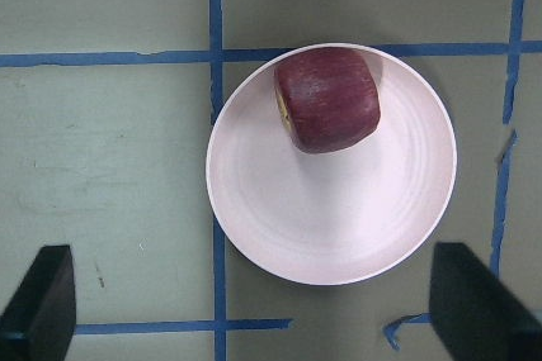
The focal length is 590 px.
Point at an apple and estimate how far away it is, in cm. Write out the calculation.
Pixel: (326, 90)
Edges: (313, 48), (342, 148)
Span in pixels = √((342 - 313)² + (148 - 48)²) = 104 px
Physical span ≈ 7.4 cm
Distance = focal length · physical span / span in pixels = 590 · 7.4 / 104 = 42.0 cm
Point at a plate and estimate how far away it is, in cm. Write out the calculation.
Pixel: (331, 218)
Edges: (242, 252), (419, 75)
Span in pixels = √((419 - 242)² + (252 - 75)²) = 250 px
Physical span ≈ 19.7 cm
Distance = focal length · physical span / span in pixels = 590 · 19.7 / 250 = 46.5 cm
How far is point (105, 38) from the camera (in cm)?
47.0
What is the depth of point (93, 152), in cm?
48.8
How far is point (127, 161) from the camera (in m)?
0.490
